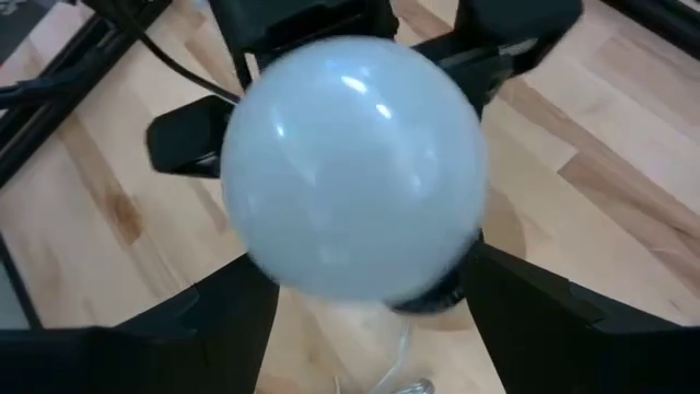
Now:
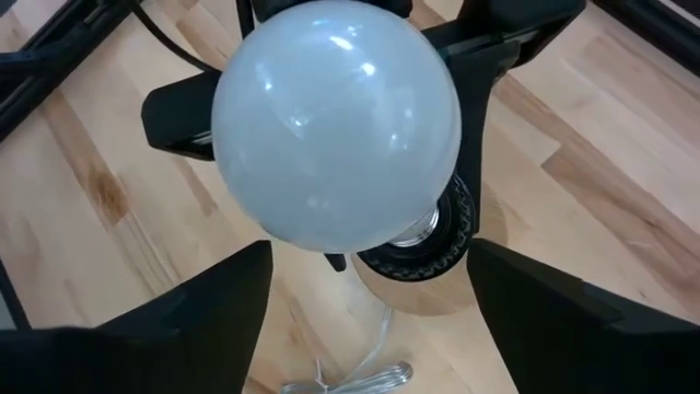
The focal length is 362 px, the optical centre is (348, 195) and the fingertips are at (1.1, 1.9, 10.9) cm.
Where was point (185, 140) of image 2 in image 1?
[188, 163]
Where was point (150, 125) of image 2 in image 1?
[154, 151]
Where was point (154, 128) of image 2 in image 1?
[158, 154]
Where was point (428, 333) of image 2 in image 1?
[449, 348]
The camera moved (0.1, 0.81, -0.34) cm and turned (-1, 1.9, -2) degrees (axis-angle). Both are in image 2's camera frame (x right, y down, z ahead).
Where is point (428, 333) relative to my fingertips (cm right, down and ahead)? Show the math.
Match in image 1: (449, 348)
Lens distortion: small
Without the rotation = (449, 348) rotated by (1, -1.9, 2) degrees = (430, 343)
Shift in y = 343 - 333 = 10 px
Pixels from centre = 343 - 195 = 148 px
Depth = (focal length * move down - pixels from centre * move ahead) / shift = (362 * 0.81 - 148 * (-0.34)) / 10 = (293.22 - (-50.32)) / 10 = 343.54 / 10 = 34.4 cm
Right of the camera = (x - centre x) * depth / focal length = (428 - 348) * 34.4 / 362 = 7.6 cm
Down from the camera = (y - centre y) * depth / focal length = (333 - 195) * 34.4 / 362 = 13.1 cm
From the fingertips = (right, down, depth) - fingertips = (7.6, 13.1, 34.4) - (1.1, 1.9, 10.9) = (6.5, 11.2, 23.5) cm
Between the fingers? no
